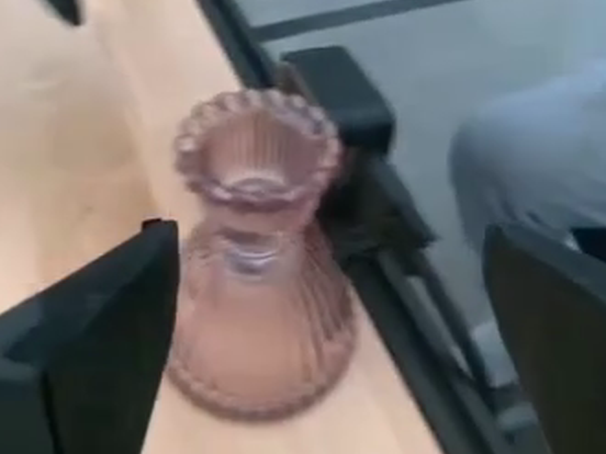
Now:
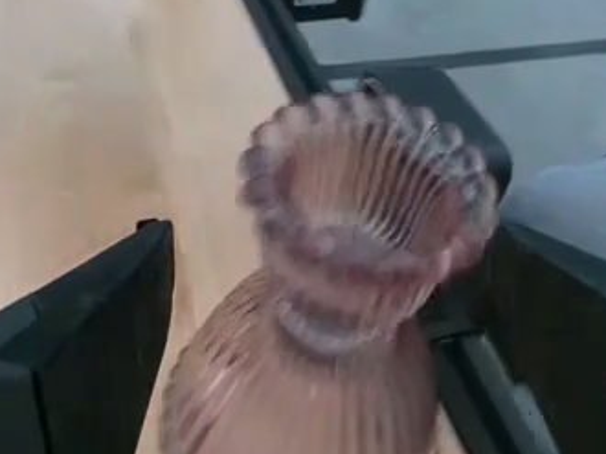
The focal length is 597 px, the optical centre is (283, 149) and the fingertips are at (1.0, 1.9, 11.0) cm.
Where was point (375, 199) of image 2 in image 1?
[270, 163]
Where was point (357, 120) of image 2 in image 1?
[254, 108]
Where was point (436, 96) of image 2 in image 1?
[335, 76]
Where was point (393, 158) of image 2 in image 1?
[281, 131]
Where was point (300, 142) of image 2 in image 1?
[214, 128]
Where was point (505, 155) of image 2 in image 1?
[385, 113]
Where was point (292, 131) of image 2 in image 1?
[209, 122]
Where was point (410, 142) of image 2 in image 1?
[290, 120]
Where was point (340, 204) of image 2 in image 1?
[249, 164]
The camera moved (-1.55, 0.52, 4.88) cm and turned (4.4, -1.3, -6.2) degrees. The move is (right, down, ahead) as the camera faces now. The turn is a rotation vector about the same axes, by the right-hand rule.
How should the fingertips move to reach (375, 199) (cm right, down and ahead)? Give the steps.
Same point in image 1: (270, 163)
Lens distortion: small
Without the rotation = (270, 163) rotated by (-4.4, 1.3, 6.2) degrees = (280, 208)
Disparity in x = 280 − 375 = -95 px
Pixels from centre = 280 − 283 = -3 px
Depth = (focal length × move right − pixels from centre × move ahead) / disparity = (597 × (-1.55) − (-3) × 4.88) / (-95) = (-925.35 − (-14.64)) / (-95) = -910.71 / (-95) = 9.6 cm
Right of the camera = (x − centre x) × depth / focal length = (375 − 283) × 9.6 / 597 = 1.5 cm
Down from the camera = (y − centre y) × depth / focal length = (199 − 149) × 9.6 / 597 = 0.8 cm
From the fingertips = (right, down, depth) − fingertips = (1.5, 0.8, 9.6) − (1.0, 1.9, 11.0) = (0.5, -1.1, -1.4) cm
Would closing now pinch that exact spot? maybe
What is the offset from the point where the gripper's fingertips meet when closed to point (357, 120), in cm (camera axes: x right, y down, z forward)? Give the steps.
Same point in image 1: (254, 108)
Lens distortion: small
Without the rotation = (254, 108) rotated by (-4.4, 1.3, 6.2) degrees = (270, 152)
Disparity in x = 270 − 357 = -87 px
Pixels from centre = 270 − 283 = -13 px
Depth = (focal length × move right − pixels from centre × move ahead) / disparity = (597 × (-1.55) − (-13) × 4.88) / (-87) = (-925.35 − (-63.44)) / (-87) = -861.91 / (-87) = 9.9 cm
Right of the camera = (x − centre x) × depth / focal length = (357 − 283) × 9.9 / 597 = 1.2 cm
Down from the camera = (y − centre y) × depth / focal length = (120 − 149) × 9.9 / 597 = -0.5 cm
From the fingertips = (right, down, depth) − fingertips = (1.2, -0.5, 9.9) − (1.0, 1.9, 11.0) = (0.2, -2.4, -1.1) cm
Would closing now pinch that exact spot? no
